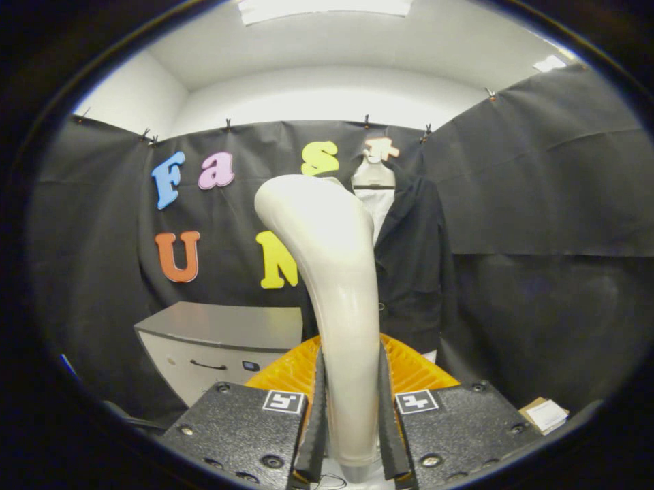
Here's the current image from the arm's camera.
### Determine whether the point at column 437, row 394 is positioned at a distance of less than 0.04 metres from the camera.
no

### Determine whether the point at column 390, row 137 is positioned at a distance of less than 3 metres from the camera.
yes

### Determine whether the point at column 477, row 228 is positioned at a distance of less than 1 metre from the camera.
yes

